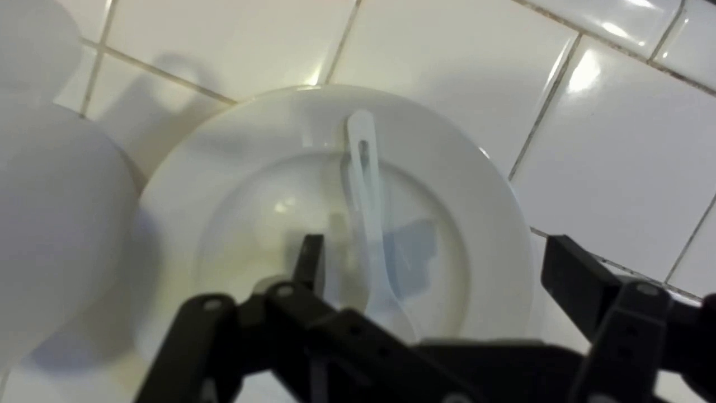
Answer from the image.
How far do you reckon the point at <298, 303> is from the point at <203, 309>, in centimetres? Reply in plain English.
The straight-line distance between the point at <298, 303> and the point at <203, 309> is 2.4 cm.

How far do you reckon the point at <161, 276> is from the point at <696, 245>, in centimetres? Reply in plain English.
The straight-line distance between the point at <161, 276> and the point at <696, 245> is 29.5 cm.

How far do you reckon the point at <41, 41> is from the point at <681, 183>, in centimetres? Reply in plain English.
The straight-line distance between the point at <41, 41> and the point at <681, 183> is 34.6 cm.

Say which is more distant from the camera: the point at <681, 183> or the point at <298, 303>. Reply in plain English.
Of the point at <681, 183> and the point at <298, 303>, the one sitting further away is the point at <681, 183>.

The point at <161, 276> — depth, in centimetres? Reply in plain English.
Along the camera's viewing axis, the point at <161, 276> is 21.6 cm out.

Now determine: the point at <123, 387> or the point at <41, 41>, which is farther from the camera? Reply in plain English.
In terms of distance to the camera, between the point at <123, 387> and the point at <41, 41> the larger belongs to the point at <123, 387>.

From this vantage point, how far off is the point at <696, 245>, in centimetres? Reply in plain English.
The camera is separated from the point at <696, 245> by 23.2 cm.

Depth estimate for the point at <203, 309>, please. In centimetres, please. Reply in plain English.
Relative to the camera, the point at <203, 309> sits at a depth of 10.4 cm.

